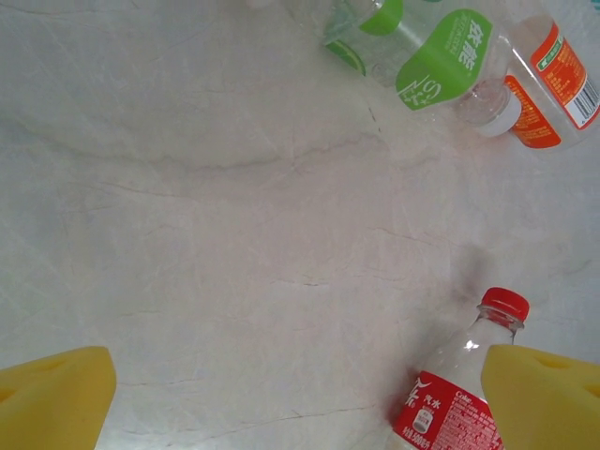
Can you see whether the point at [69, 413] or the point at [79, 264] is farther from the camera? -> the point at [79, 264]
between the point at [487, 49] and the point at [45, 376] which is further from camera -> the point at [487, 49]
Is the point at [347, 173] farther from the camera than the point at [34, 197]? Reply YES or NO. -> YES
